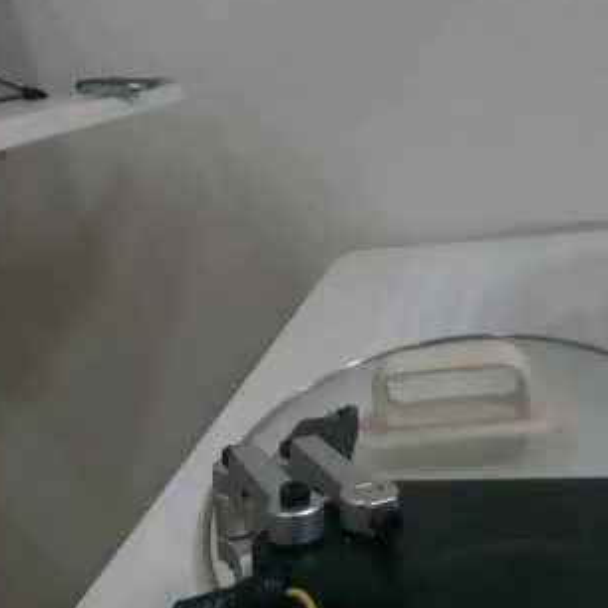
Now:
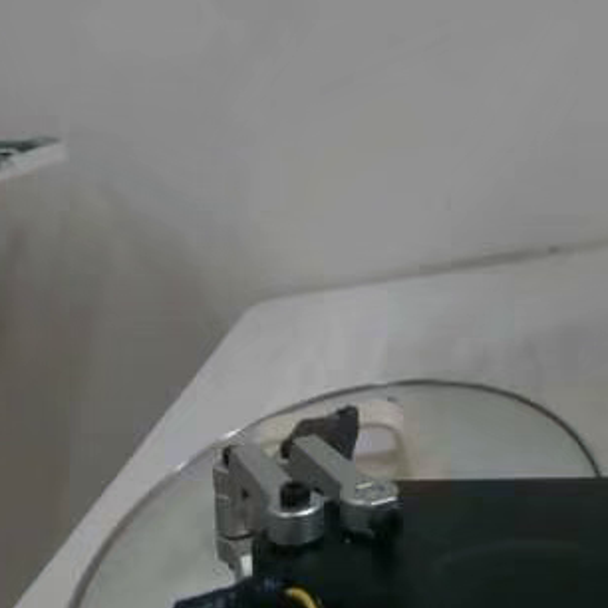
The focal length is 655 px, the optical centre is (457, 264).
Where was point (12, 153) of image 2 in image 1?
[141, 89]
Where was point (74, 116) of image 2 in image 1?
[187, 60]
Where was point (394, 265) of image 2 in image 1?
[482, 225]
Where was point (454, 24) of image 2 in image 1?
out of view
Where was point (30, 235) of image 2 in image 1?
[138, 173]
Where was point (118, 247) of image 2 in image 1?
[218, 189]
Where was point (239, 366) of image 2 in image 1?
[336, 310]
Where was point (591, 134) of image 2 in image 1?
out of view
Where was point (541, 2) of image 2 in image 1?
out of view
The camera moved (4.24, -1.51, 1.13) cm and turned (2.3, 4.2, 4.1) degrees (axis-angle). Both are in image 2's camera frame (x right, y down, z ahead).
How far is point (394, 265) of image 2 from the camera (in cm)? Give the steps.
Same point in image 1: (482, 225)
Lens distortion: small
Without the rotation = (482, 225) rotated by (-2.3, -4.2, -4.1) degrees = (432, 251)
Shift in x = 432 - 394 = 38 px
Pixels from centre = 432 - 457 = -25 px
Depth = (focal length * move right - pixels from centre * move ahead) / shift = (655 * 4.24 - (-25) * 1.13) / 38 = (2777.2 - (-28.25)) / 38 = 2805.45 / 38 = 73.8 cm
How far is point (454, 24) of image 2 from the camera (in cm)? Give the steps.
Same point in image 1: out of view, so can't triangulate
Depth by eye ≈ 64.2 cm
